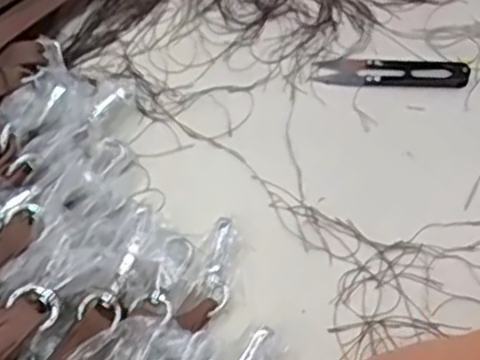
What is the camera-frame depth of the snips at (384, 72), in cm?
45.4
